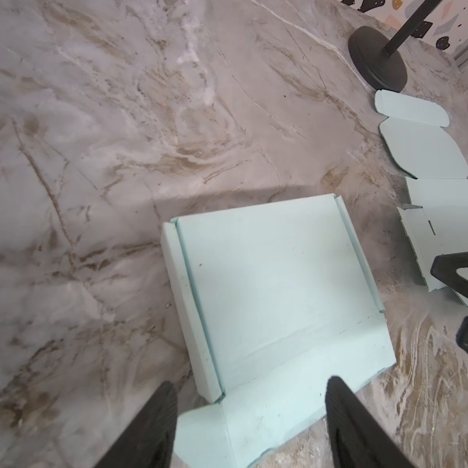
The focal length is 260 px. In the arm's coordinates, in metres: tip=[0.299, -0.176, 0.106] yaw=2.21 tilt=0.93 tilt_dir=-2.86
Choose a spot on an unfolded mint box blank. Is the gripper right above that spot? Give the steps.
Unfolded mint box blank: at (448, 226)
Where the gripper would land: (201, 384)
Error right in the picture ~ 0.358 m
Error up in the picture ~ 0.174 m
Picture right, in the arm's axes = (cos(yaw), sin(yaw)) = (cos(2.21), sin(2.21)) = (-0.597, 0.803)
Picture up, in the arm's axes = (-sin(yaw), cos(yaw)) = (-0.803, -0.597)
Move = error right * picture right + error up * picture up = 0.358 * (-0.597, 0.803) + 0.174 * (-0.803, -0.597) = (-0.353, 0.184) m
Target = tip + move = (0.299, -0.176) + (-0.353, 0.184) = (-0.054, 0.008) m
Distance to move = sqrt((-0.353)**2 + 0.184**2) = 0.398 m
Lined up (within 0.02 m)? 0.398 >= 0.02, so no
